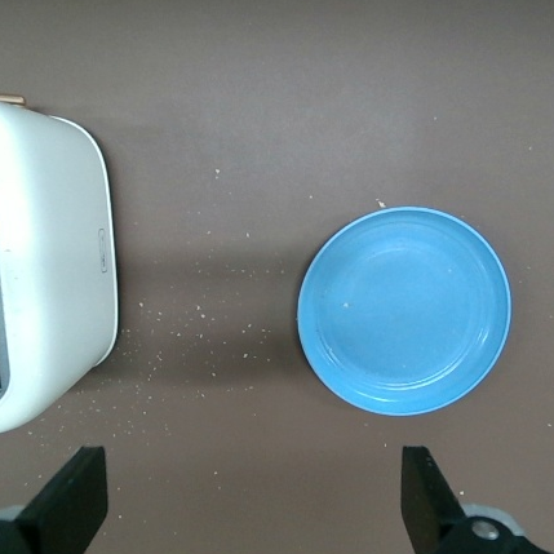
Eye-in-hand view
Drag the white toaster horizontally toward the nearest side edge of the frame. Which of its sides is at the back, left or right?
right

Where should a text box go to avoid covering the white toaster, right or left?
right

